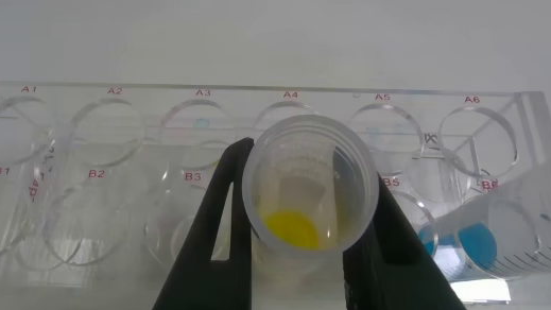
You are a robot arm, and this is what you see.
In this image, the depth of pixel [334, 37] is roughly 25 centimetres.
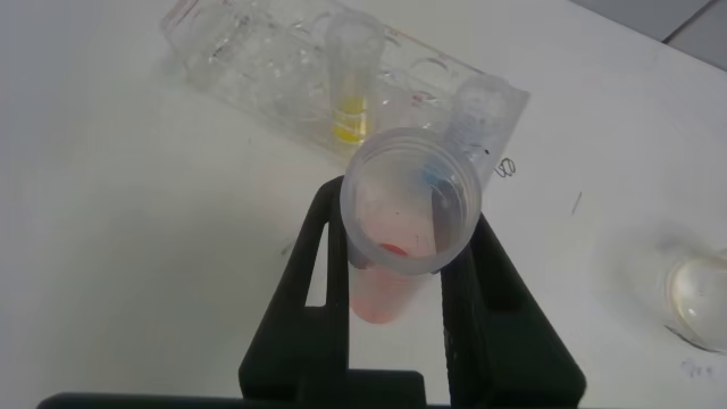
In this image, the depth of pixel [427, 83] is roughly 32 centimetres.
